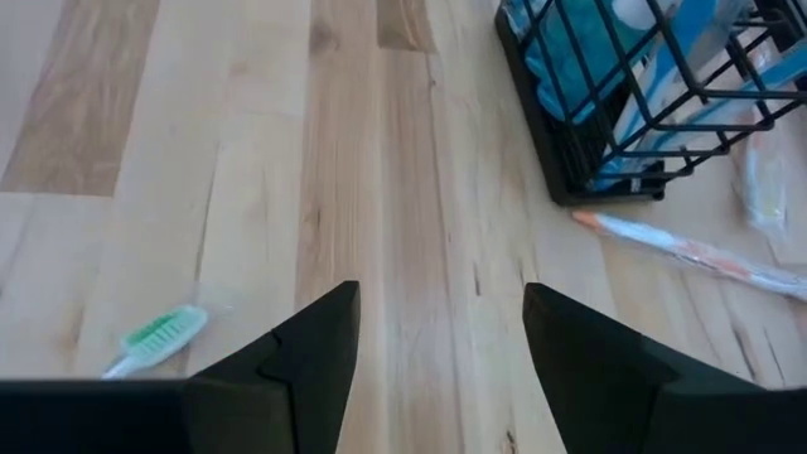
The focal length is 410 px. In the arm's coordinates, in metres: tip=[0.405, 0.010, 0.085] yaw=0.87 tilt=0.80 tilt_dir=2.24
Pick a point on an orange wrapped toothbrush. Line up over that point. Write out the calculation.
Orange wrapped toothbrush: pixel (681, 246)
Where the gripper would land: (384, 347)
Error right in the image: about 0.186 m
Error up in the image: about 0.065 m
Image right, in the arm's axes = (cos(yaw), sin(yaw)) = (cos(0.87), sin(0.87)) = (0.645, 0.764)
Image up, in the arm's axes = (-sin(yaw), cos(yaw)) = (-0.764, 0.645)
Move = error right * image right + error up * image up = 0.186 * (0.645, 0.764) + 0.065 * (-0.764, 0.645) = (0.070, 0.184) m
New position = tip + move = (0.405, 0.010) + (0.070, 0.184) = (0.475, 0.194) m
Length of the move = sqrt(0.070^2 + 0.184^2) = 0.197 m
Lined up to begin with (within 0.02 m)? 0.197 >= 0.02, so no
